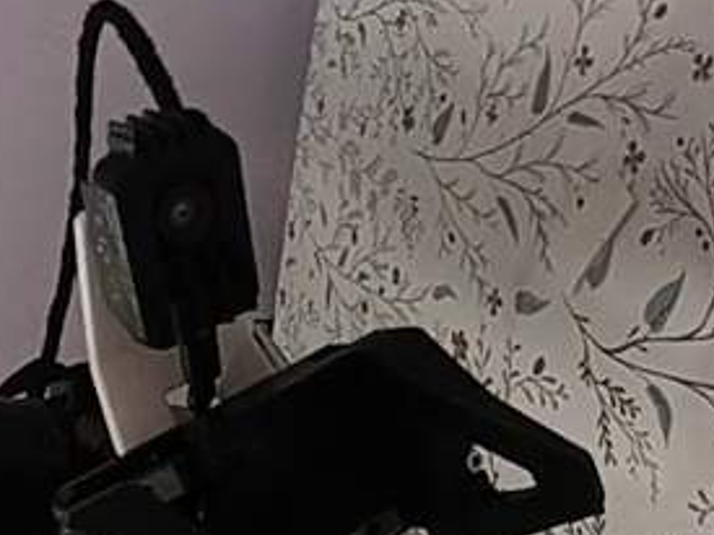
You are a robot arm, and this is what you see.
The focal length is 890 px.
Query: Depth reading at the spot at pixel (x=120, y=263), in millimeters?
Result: Around 205 millimetres.
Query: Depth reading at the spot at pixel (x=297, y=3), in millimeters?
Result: Around 815 millimetres.
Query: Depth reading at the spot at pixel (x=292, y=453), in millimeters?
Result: Around 231 millimetres.
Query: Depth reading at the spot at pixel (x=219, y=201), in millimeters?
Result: Around 212 millimetres.
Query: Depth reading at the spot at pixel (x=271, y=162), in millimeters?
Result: Around 851 millimetres.
